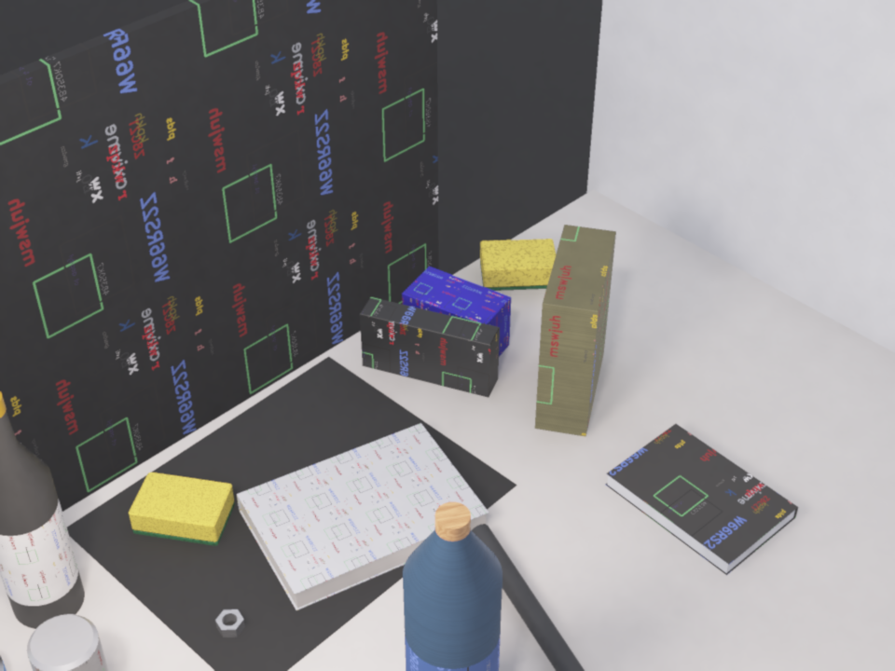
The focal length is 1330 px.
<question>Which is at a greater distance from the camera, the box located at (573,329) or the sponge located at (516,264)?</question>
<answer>The sponge</answer>
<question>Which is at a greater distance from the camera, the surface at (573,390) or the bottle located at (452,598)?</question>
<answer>The surface at (573,390)</answer>
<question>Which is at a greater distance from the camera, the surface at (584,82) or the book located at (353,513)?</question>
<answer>The surface at (584,82)</answer>
